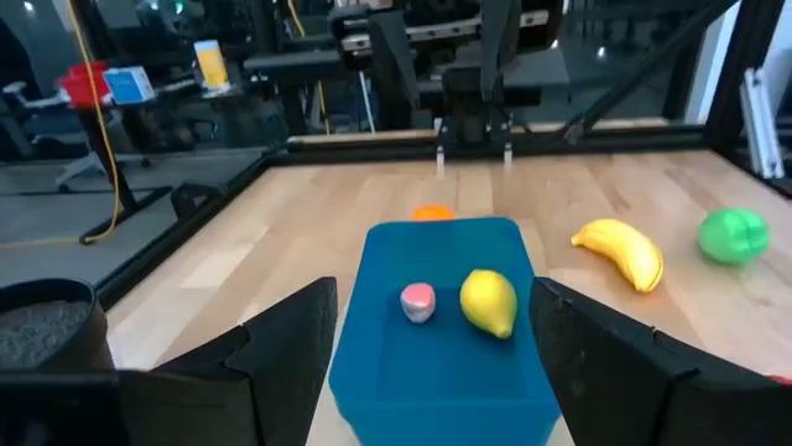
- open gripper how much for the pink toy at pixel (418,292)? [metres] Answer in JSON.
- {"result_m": 0.028}
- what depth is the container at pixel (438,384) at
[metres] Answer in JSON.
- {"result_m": 0.279}
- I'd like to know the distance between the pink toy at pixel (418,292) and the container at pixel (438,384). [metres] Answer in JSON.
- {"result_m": 0.076}
